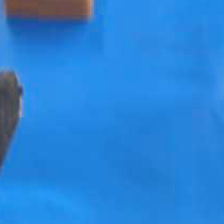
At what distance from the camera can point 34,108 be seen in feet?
1.302

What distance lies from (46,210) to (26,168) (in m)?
0.028

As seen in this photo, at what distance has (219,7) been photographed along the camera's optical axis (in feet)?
1.470

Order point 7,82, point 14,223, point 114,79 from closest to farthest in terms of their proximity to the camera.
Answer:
point 7,82, point 14,223, point 114,79

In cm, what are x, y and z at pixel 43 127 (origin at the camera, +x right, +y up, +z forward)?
(-3.9, -0.9, 38.9)

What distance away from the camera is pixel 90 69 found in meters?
0.415

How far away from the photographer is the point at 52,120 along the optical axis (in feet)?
1.286

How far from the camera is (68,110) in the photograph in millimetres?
397

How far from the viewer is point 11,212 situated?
1.172ft

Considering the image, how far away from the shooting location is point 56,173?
0.371 meters

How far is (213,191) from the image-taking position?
36.7cm

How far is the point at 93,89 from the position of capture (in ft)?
1.334

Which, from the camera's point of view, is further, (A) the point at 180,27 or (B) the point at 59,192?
(A) the point at 180,27

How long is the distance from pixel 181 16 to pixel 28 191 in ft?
0.520

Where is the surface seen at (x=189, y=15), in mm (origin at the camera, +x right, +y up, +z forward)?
(51, 64, 444)

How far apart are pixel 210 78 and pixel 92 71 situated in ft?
0.237

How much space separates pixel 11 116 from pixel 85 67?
0.256m

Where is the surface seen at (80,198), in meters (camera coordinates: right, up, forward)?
(-0.017, -0.046, 0.363)

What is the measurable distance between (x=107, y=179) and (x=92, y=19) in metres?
0.120

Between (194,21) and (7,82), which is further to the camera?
(194,21)

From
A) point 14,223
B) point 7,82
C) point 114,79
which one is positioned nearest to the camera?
point 7,82

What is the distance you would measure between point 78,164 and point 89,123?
0.093ft

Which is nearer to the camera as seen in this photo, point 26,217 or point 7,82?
point 7,82
